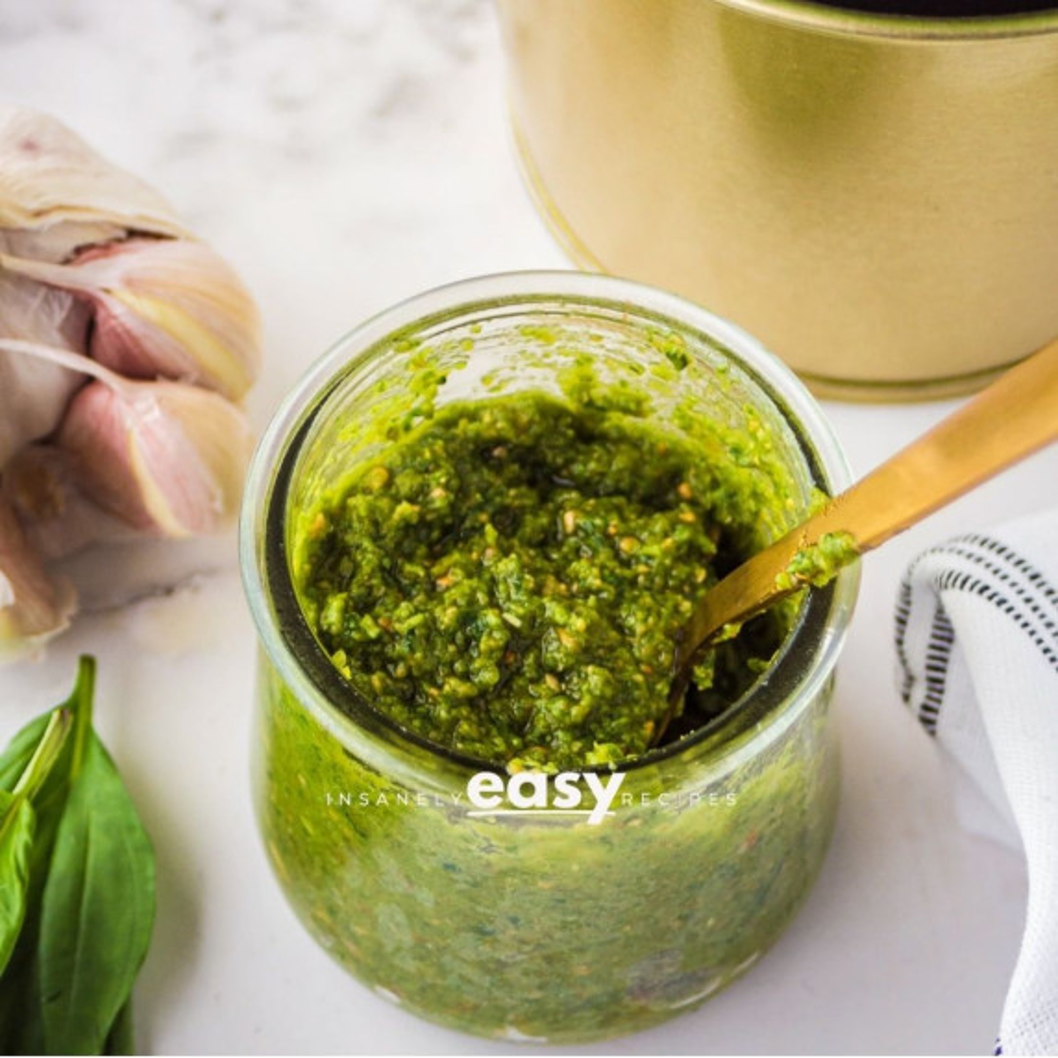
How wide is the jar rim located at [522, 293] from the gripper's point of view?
68mm
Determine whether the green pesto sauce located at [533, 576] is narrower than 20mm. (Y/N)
N
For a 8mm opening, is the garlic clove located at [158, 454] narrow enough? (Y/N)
N
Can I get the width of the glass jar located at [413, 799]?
66mm
